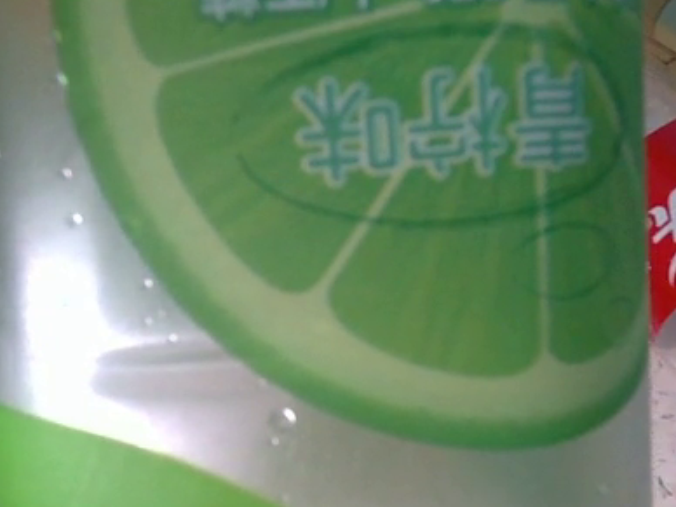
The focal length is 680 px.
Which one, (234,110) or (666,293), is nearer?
(234,110)

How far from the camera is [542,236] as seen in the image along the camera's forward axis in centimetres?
4.4

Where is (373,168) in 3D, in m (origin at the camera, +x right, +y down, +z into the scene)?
(0.002, -0.005, 0.044)

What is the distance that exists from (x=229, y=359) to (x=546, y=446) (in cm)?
2.2

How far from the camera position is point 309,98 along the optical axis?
0.044 metres

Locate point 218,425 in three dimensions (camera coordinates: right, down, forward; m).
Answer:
(-0.008, 0.011, 0.044)

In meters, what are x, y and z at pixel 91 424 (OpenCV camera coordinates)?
(-0.016, 0.011, 0.044)

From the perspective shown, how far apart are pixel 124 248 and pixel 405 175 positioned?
1.9cm

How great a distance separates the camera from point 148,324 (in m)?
0.045

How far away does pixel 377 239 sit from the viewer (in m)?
0.044

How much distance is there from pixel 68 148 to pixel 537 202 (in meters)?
0.031

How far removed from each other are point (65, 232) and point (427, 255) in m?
0.024

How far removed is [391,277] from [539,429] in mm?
14

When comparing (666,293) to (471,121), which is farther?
(666,293)

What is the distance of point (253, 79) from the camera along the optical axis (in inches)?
1.75

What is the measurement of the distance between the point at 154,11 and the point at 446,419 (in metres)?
0.032

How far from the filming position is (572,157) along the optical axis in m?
0.045

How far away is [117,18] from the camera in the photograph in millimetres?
45

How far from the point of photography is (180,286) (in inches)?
1.76

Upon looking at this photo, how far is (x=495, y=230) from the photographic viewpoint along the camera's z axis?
0.144 ft

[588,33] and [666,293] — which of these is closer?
[588,33]
